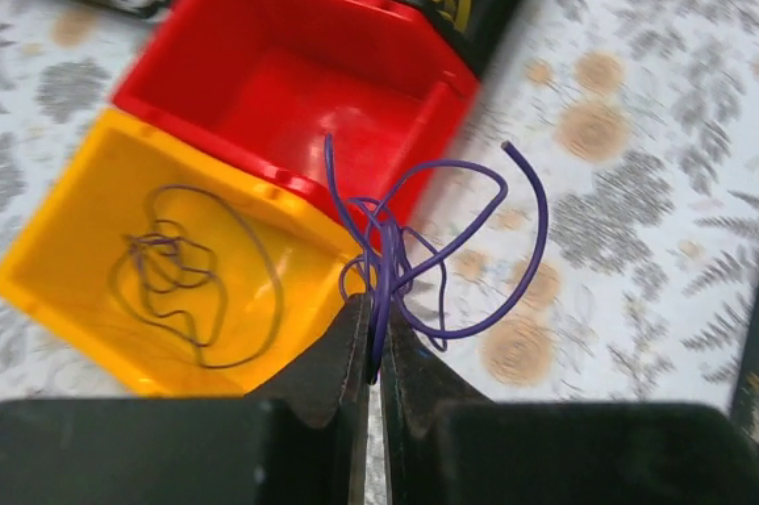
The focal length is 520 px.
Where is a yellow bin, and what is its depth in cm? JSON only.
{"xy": [70, 271], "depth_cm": 30.2}
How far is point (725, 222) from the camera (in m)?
0.297
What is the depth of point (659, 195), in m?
0.307
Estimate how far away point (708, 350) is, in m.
0.281
